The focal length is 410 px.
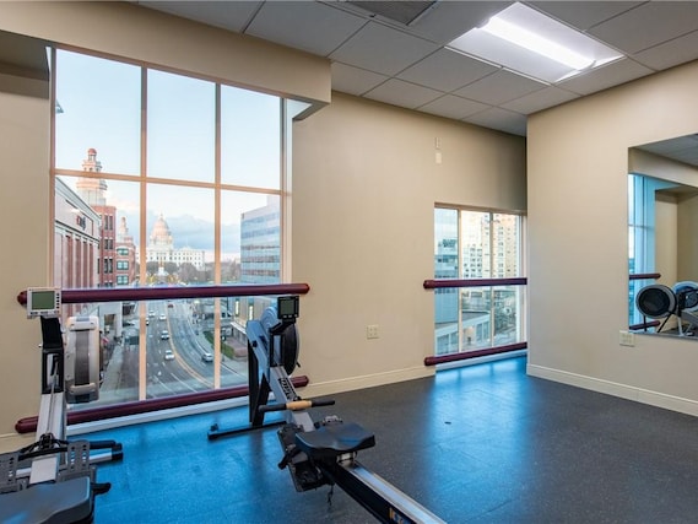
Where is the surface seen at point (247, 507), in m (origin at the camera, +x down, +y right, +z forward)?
(1.35, -0.56, 2.30)

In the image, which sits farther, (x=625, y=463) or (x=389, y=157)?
(x=389, y=157)

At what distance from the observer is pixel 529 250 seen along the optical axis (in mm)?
4970

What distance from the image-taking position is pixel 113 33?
2.86m

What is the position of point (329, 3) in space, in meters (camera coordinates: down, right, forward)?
(-1.77, -0.13, 2.85)

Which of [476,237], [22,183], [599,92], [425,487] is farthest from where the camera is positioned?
[476,237]

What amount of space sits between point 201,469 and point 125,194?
7.38ft

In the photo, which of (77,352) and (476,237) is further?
(476,237)

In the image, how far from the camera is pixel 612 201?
412 centimetres

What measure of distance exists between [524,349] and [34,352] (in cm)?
558

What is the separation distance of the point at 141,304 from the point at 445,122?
3.94 meters

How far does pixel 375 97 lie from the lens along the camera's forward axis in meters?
4.49

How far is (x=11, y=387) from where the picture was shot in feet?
9.78

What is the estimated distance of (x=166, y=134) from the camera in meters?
3.68

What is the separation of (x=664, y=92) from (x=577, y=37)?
1212 mm

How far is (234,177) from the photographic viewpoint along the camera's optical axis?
157 inches

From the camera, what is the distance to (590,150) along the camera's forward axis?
14.2ft

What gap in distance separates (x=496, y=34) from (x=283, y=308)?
273cm

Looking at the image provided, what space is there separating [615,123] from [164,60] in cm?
415

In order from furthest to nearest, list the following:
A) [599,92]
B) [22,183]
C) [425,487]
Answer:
1. [599,92]
2. [22,183]
3. [425,487]

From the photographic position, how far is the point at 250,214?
13.4 feet

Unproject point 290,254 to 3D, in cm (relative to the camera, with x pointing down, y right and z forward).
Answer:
(-7, -57, 408)

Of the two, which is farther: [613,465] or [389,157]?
[389,157]
